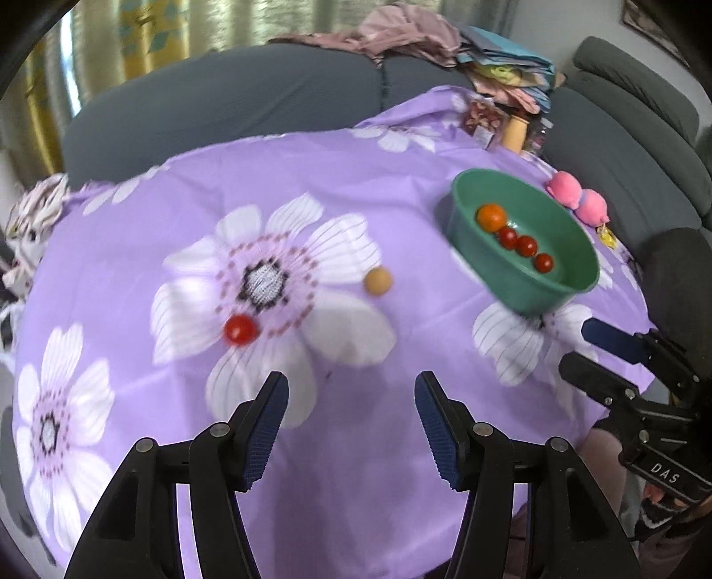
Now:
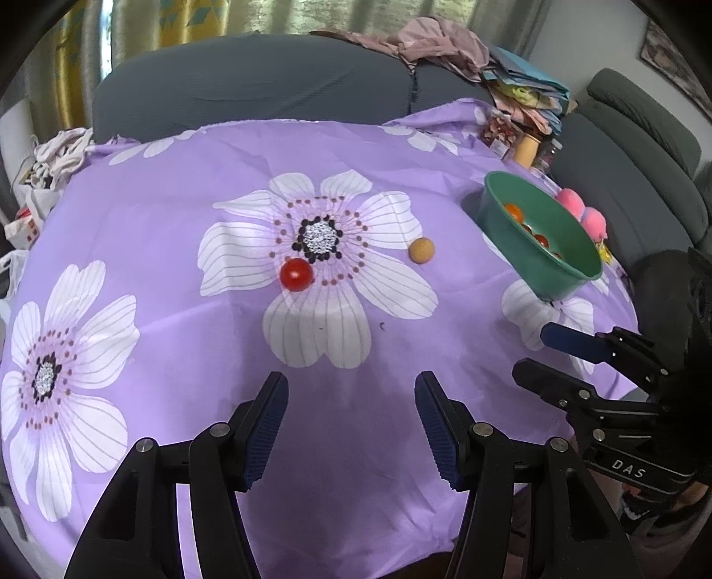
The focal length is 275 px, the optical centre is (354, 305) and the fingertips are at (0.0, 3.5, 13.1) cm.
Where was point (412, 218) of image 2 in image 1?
[369, 242]
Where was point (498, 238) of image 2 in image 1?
[471, 253]
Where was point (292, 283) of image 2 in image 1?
[237, 340]
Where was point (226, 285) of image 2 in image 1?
[172, 353]
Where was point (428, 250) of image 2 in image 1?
[384, 281]
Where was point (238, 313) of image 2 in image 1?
[183, 382]
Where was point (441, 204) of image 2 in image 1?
[405, 219]
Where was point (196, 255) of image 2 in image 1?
[150, 319]
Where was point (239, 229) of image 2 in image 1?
[184, 288]
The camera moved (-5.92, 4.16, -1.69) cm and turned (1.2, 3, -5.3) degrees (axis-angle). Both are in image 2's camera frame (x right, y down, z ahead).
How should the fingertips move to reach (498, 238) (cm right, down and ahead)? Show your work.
Match in image 1: (471, 253)
Lens distortion: too large to triangulate
Depth by eye ≈ 27.2 cm
Right of the camera ≈ 16.2 cm
Down from the camera ≈ -7.6 cm
Offset = (right, down, depth) − fingertips = (16.2, -7.6, 27.2) − (0.0, 3.5, 13.1) = (16.2, -11.1, 14.1) cm
Between the fingers? no
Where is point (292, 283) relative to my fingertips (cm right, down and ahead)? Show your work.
Match in image 1: (237, 340)
Lens distortion: too large to triangulate
Depth by eye ≈ 21.7 cm
Right of the camera = (x − centre x) × depth ÷ focal length = (292 − 354) × 21.7 ÷ 275 = -4.9 cm
Down from the camera = (y − centre y) × depth ÷ focal length = (283 − 305) × 21.7 ÷ 275 = -1.7 cm
Offset = (right, down, depth) − fingertips = (-4.9, -1.7, 21.7) − (0.0, 3.5, 13.1) = (-4.9, -5.2, 8.6) cm
Between the fingers? no
